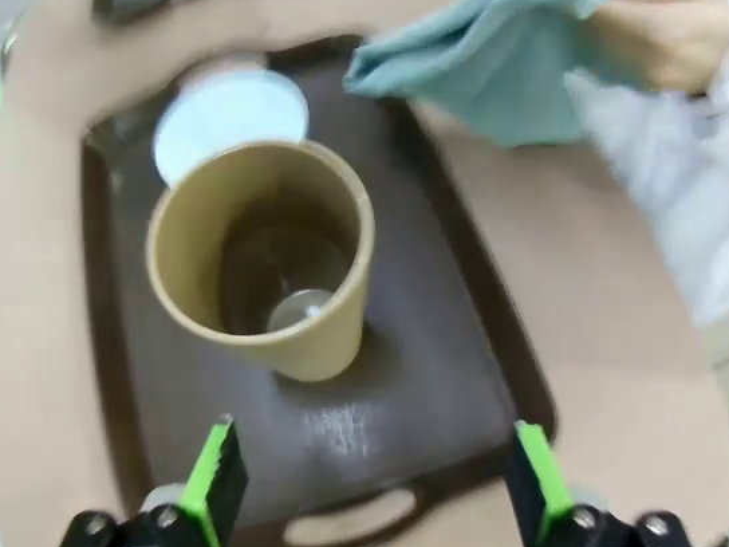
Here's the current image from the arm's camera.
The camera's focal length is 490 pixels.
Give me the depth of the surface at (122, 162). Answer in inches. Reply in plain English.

Its depth is about 15.4 inches.

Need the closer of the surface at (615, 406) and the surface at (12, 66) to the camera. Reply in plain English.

It looks like the surface at (615, 406) is nearer.

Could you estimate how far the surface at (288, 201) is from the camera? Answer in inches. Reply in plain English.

9.1 inches from the camera.

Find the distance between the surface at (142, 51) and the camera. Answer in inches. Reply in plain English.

The camera is 17.9 inches from the surface at (142, 51).

